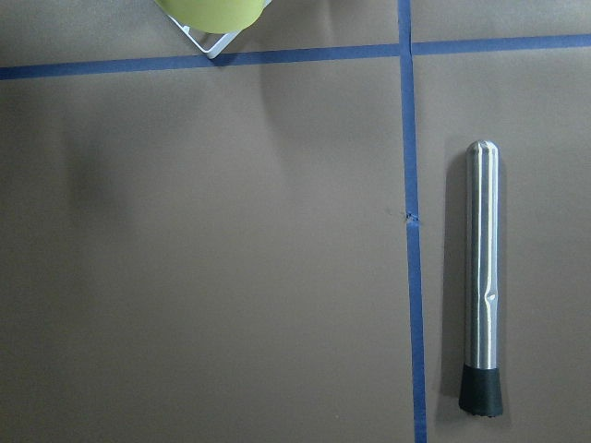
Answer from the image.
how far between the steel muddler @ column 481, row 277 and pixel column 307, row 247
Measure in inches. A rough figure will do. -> 5
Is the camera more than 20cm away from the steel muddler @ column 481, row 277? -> Yep.
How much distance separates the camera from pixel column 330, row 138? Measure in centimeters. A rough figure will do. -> 34
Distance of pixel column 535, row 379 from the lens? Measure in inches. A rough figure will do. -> 14
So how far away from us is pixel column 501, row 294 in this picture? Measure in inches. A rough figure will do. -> 13
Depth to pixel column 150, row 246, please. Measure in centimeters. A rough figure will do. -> 35
